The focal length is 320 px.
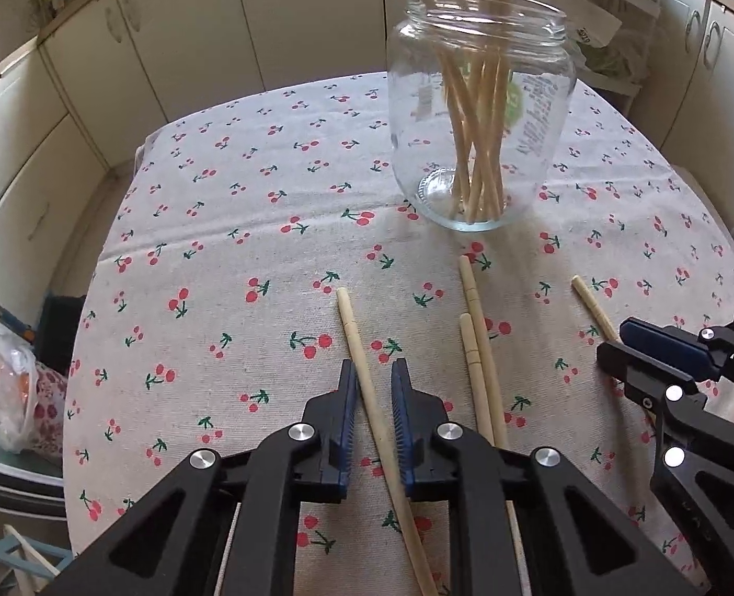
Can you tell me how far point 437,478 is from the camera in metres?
0.067

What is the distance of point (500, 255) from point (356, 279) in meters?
0.076

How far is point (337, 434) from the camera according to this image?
8.0 cm

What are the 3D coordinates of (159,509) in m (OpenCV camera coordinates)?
(-0.043, 0.044, 0.046)

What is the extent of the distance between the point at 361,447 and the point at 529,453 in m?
0.068

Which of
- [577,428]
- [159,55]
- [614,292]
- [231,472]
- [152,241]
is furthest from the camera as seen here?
[159,55]

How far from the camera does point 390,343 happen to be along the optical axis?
13.9cm

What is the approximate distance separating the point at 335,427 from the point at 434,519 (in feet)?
0.204

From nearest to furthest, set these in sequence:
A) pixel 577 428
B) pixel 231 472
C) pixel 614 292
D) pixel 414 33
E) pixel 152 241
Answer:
pixel 231 472
pixel 414 33
pixel 577 428
pixel 614 292
pixel 152 241

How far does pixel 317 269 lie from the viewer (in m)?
0.161

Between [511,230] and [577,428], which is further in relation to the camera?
[511,230]

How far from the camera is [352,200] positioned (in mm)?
183

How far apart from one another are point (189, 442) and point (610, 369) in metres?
0.193

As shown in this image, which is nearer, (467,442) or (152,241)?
(467,442)

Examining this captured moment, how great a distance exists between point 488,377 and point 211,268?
15.1 centimetres

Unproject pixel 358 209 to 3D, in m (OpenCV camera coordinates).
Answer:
(-0.005, -0.051, 0.180)

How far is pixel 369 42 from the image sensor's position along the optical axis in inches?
26.90

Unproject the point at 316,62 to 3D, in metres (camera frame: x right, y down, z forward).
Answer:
(-0.146, -0.669, 0.732)

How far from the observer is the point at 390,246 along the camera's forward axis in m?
0.164

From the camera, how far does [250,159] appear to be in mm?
214

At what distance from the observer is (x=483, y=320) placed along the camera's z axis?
137 mm

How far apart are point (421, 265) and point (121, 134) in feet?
4.144
